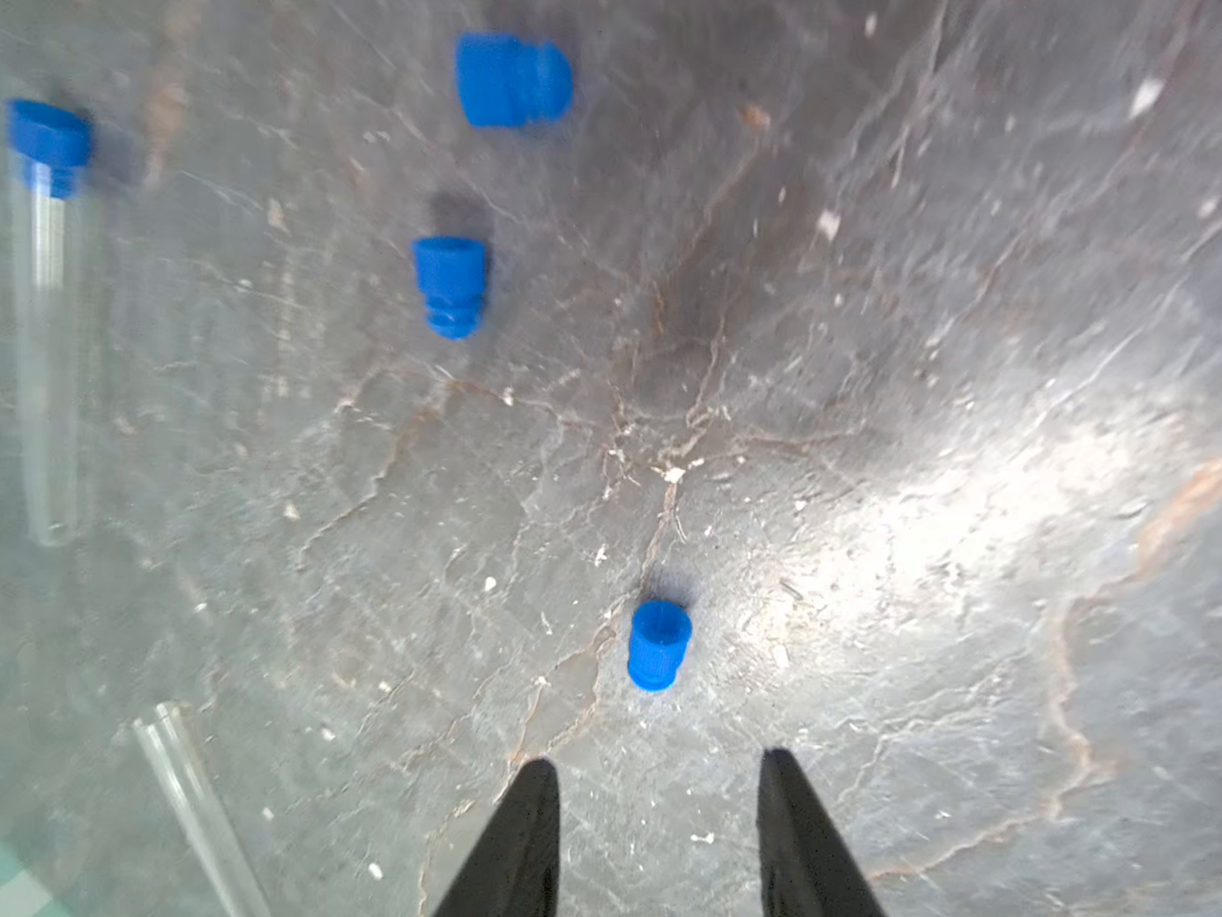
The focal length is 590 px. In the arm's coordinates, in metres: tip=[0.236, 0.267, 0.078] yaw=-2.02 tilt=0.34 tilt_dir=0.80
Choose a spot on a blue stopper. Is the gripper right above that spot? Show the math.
Blue stopper: at (658, 644)
Spot straight below the gripper: (740, 583)
Error right in the picture ≈ -0.019 m
Error up in the picture ≈ -0.014 m
Picture right, in the arm's axes = (cos(yaw), sin(yaw)) = (cos(-2.02), sin(-2.02)) = (-0.434, -0.901)
Picture up, in the arm's axes = (-sin(yaw), cos(yaw)) = (0.901, -0.434)
Move = error right · picture right + error up · picture up = -0.019 · (-0.434, -0.901) + (-0.014) · (0.901, -0.434) = (-0.004, 0.023) m
Goal = tip + move = (0.236, 0.267) + (-0.004, 0.023) = (0.232, 0.290) m
Length of the move = √((-0.004)² + 0.023²) = 0.023 m
Lined up (within 0.02 m)? 0.023 ≥ 0.02, so no
